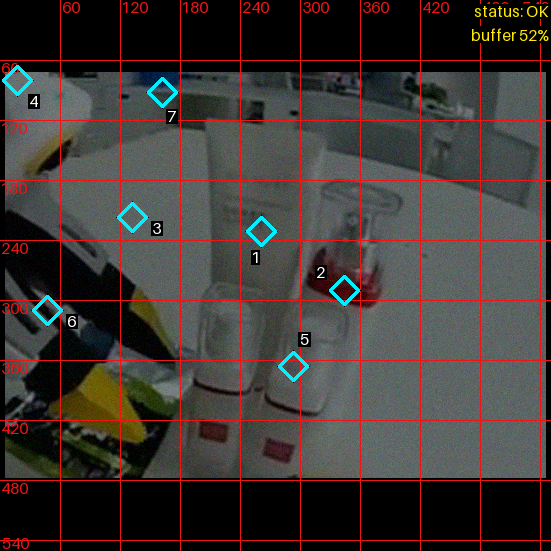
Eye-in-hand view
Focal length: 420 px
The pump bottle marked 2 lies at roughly 19.4 centimeters from the camera.
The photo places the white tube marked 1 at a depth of 21.3 centimeters.
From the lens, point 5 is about 17.8 centimeters away.
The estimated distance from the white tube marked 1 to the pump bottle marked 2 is 5.3 centimeters.
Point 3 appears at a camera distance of 55.2 centimeters.
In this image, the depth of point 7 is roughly 248.3 centimeters.
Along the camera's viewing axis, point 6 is 16.3 centimeters out.
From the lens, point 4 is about 11.9 centimeters away.
